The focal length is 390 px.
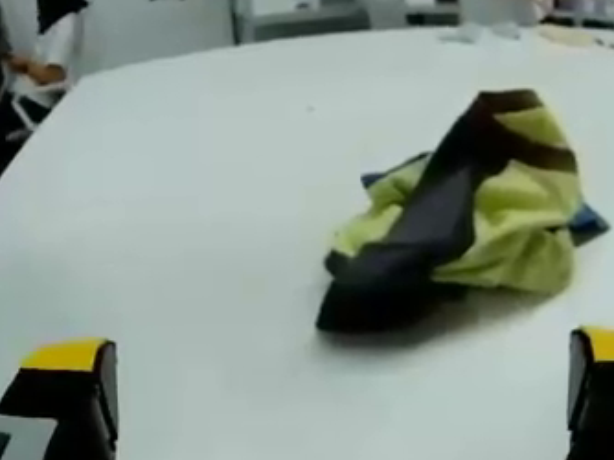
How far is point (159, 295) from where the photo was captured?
0.903ft

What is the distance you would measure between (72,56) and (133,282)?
5.851 feet

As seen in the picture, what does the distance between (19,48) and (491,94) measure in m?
2.508

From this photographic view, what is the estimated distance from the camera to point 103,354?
9.4cm

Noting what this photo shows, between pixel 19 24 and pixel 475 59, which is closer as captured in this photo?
pixel 475 59

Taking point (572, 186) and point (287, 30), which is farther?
point (287, 30)

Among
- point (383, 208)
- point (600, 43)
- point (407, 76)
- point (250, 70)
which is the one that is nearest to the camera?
point (383, 208)

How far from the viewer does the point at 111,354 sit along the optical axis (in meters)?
0.101

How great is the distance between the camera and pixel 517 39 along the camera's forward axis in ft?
3.333

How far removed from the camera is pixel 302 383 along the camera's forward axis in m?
0.215

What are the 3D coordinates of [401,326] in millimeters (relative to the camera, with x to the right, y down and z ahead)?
(59, 63, 241)

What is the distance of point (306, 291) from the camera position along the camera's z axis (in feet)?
0.896

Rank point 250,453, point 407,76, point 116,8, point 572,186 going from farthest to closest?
point 116,8 > point 407,76 > point 572,186 > point 250,453

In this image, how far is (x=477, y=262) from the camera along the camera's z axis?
22.0cm

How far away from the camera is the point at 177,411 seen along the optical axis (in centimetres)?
20.0

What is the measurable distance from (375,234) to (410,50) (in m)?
0.749

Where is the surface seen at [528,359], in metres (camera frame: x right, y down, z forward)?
(0.131, 0.085, 0.203)

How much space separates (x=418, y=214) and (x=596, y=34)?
5.886 ft

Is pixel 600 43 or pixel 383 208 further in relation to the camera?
pixel 600 43

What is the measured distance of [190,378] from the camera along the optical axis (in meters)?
0.219

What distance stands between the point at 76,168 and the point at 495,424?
52.0 cm

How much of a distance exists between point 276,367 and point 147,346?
0.087 metres

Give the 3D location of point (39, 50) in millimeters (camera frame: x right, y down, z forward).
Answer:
(-1347, -792, 1440)
